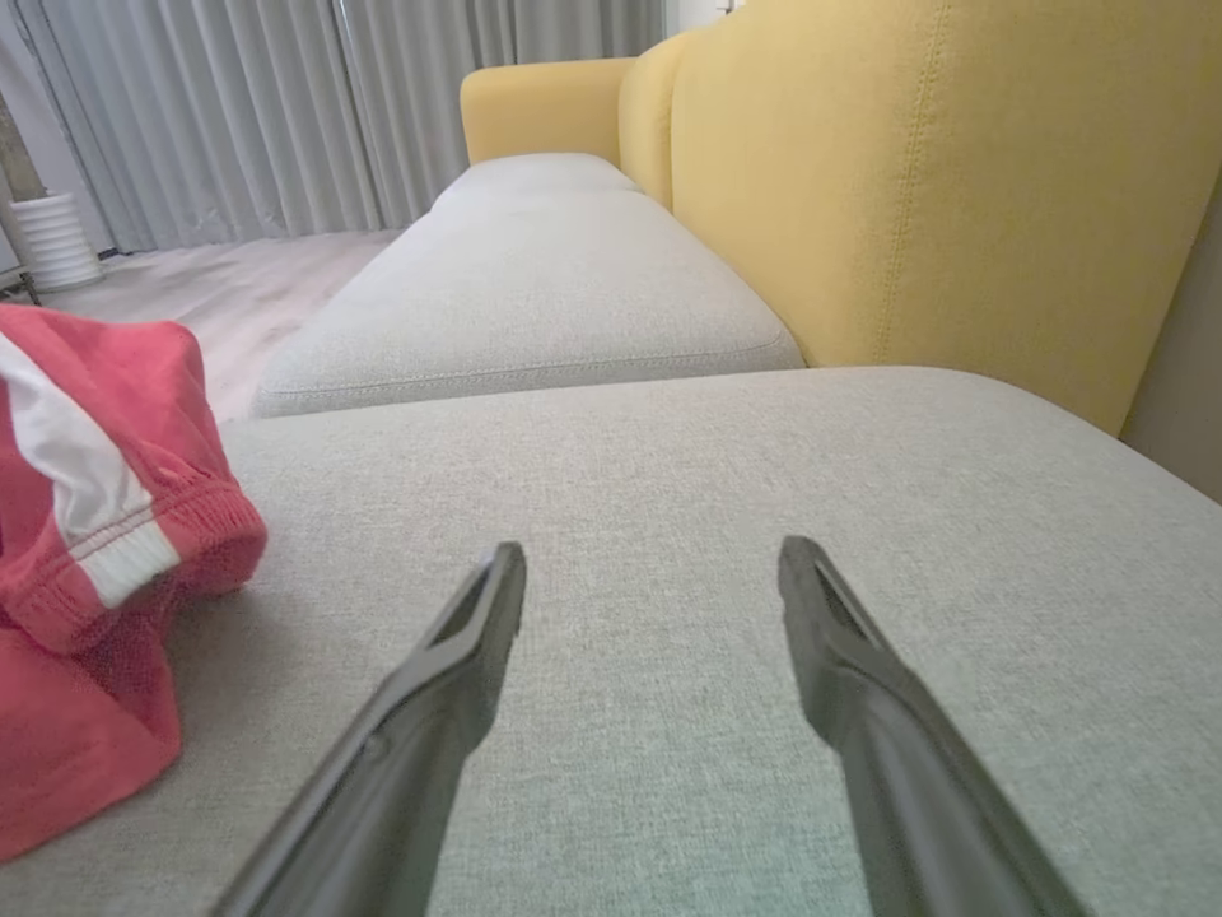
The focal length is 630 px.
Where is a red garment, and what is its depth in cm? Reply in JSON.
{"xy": [45, 511], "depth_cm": 15.9}
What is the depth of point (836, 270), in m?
0.59
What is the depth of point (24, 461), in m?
0.16
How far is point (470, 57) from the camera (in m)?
3.05
